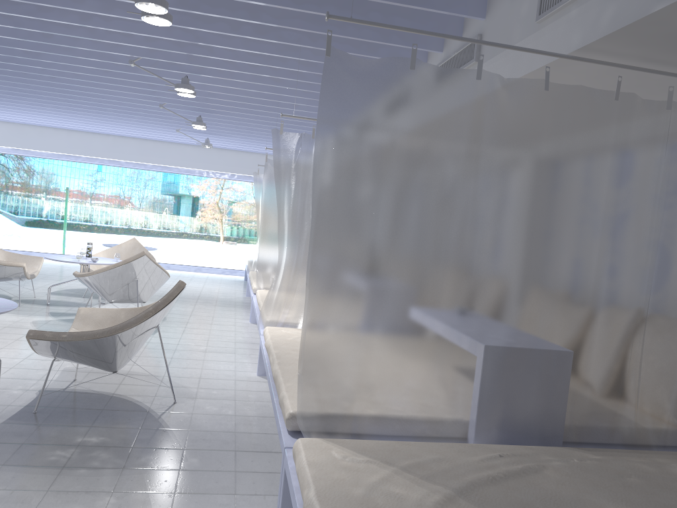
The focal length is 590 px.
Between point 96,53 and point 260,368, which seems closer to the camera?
point 260,368

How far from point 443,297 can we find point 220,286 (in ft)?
25.4

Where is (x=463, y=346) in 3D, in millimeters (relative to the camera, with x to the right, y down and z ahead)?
(518, 382, 2426)

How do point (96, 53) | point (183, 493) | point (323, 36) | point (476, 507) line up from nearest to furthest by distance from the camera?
point (476, 507), point (183, 493), point (323, 36), point (96, 53)

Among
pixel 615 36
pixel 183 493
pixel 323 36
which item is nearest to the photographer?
pixel 615 36

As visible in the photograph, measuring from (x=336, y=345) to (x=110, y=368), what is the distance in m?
1.68

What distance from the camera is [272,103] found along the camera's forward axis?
6624mm

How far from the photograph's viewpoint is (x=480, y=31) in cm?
342

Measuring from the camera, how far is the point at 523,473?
1985 mm

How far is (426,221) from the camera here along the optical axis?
235 cm

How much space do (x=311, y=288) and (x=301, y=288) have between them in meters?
2.25

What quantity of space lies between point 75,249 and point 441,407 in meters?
12.0

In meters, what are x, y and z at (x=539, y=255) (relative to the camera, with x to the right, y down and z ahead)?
(0.83, 0.01, 2.43)

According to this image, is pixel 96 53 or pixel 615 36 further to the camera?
pixel 96 53

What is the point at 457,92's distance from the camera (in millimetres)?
2342

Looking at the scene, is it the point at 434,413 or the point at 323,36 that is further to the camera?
the point at 323,36

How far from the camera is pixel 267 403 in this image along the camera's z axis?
12.4ft

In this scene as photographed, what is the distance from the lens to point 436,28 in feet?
12.1

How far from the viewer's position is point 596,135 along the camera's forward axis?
2.44 m

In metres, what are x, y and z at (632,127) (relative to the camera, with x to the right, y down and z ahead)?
(1.24, -0.53, 2.47)

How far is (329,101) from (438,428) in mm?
1380

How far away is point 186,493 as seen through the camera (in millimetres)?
2471

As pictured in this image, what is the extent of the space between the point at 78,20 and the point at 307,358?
11.2ft
